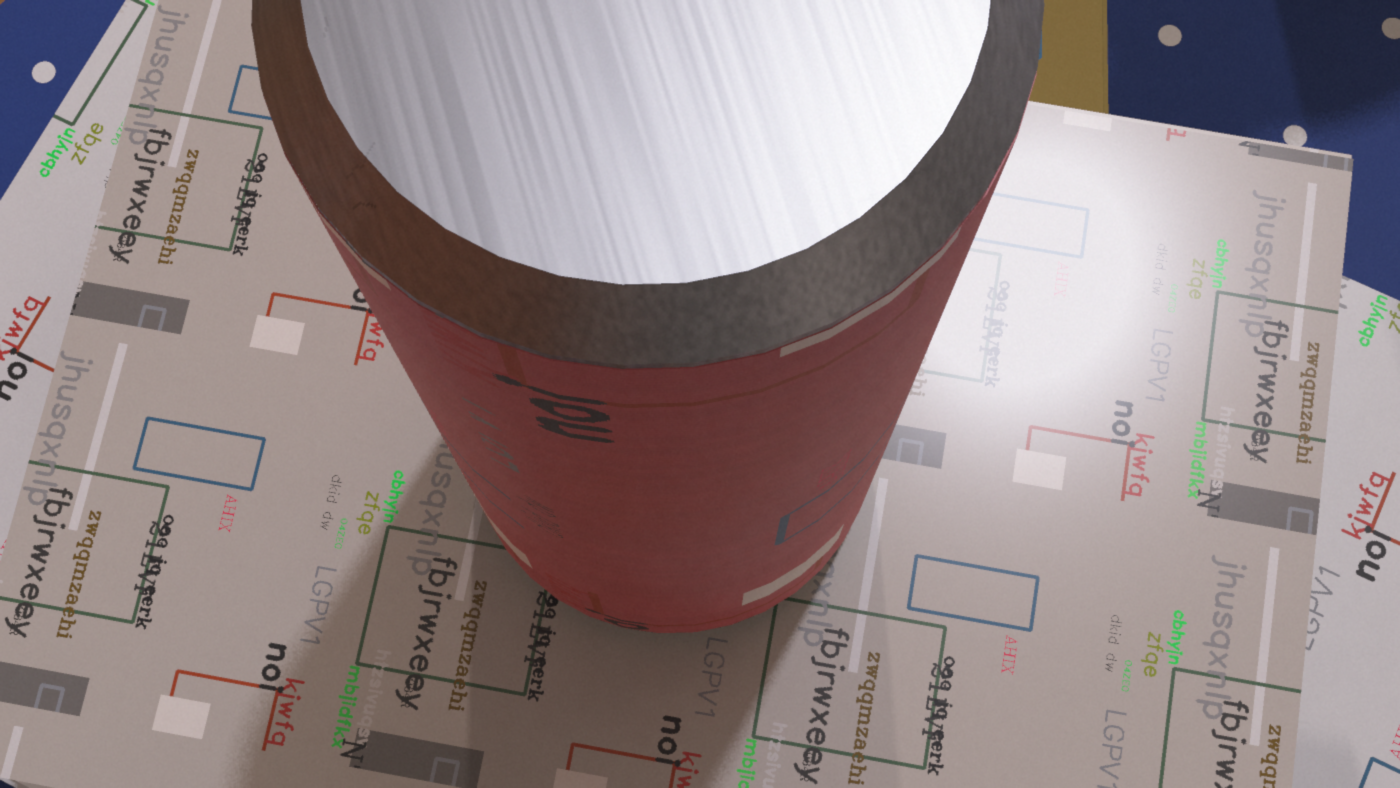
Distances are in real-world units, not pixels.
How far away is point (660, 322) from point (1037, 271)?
14.9 cm

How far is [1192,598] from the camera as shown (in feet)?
0.80

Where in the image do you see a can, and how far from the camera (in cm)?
[655,256], 11.6 cm

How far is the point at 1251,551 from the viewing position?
247mm

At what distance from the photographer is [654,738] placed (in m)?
0.24

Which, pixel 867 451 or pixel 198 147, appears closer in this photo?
pixel 867 451

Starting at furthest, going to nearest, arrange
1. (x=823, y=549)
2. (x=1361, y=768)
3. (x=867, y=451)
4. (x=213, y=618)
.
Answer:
(x=1361, y=768) → (x=213, y=618) → (x=823, y=549) → (x=867, y=451)

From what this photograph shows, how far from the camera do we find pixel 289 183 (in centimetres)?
26.0

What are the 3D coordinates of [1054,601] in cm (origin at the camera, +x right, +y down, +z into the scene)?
(4.6, 2.7, 24.5)

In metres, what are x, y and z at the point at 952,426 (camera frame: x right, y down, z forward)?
(0.034, 0.004, 0.251)

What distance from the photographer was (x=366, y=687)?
242 millimetres

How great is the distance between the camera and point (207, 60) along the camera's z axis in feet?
0.87

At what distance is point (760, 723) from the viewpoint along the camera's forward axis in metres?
0.24

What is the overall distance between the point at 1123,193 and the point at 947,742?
8.0 cm

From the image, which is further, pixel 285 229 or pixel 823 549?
pixel 285 229

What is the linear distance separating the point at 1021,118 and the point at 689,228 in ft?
0.08

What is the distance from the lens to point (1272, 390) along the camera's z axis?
0.25m

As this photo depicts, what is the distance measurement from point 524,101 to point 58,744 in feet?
0.51
